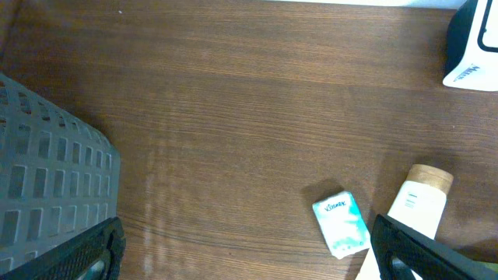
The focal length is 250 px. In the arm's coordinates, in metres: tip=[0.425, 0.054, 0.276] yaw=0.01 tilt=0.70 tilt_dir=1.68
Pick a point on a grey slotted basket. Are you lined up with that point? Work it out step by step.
Grey slotted basket: at (59, 158)
Where the gripper would land, going straight down: (265, 210)
Error right in the image ~ -0.208 m
Error up in the image ~ 0.053 m
Image right, in the arm's axes = (cos(yaw), sin(yaw)) = (cos(0.01), sin(0.01)) = (1.000, 0.010)
Image up, in the arm's axes = (-sin(yaw), cos(yaw)) = (-0.010, 1.000)
Move = error right * image right + error up * image up = -0.208 * (1.000, 0.010) + 0.053 * (-0.010, 1.000) = (-0.209, 0.051) m
Goal = tip + move = (0.425, 0.054) + (-0.209, 0.051) = (0.216, 0.105) m
Length of the move = sqrt((-0.209)**2 + 0.051**2) = 0.215 m
Lined up (within 0.02 m)? 0.215 >= 0.02, so no
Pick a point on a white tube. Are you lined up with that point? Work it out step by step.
White tube: at (417, 207)
Where the gripper would land, going straight down: (265, 210)
Error right in the image ~ 0.194 m
Error up in the image ~ 0.006 m
Image right, in the arm's axes = (cos(yaw), sin(yaw)) = (cos(0.01), sin(0.01)) = (1.000, 0.010)
Image up, in the arm's axes = (-sin(yaw), cos(yaw)) = (-0.010, 1.000)
Move = error right * image right + error up * image up = 0.194 * (1.000, 0.010) + 0.006 * (-0.010, 1.000) = (0.194, 0.008) m
Goal = tip + move = (0.425, 0.054) + (0.194, 0.008) = (0.619, 0.062) m
Length of the move = sqrt(0.194**2 + 0.008**2) = 0.194 m
Lined up (within 0.02 m)? 0.194 >= 0.02, so no
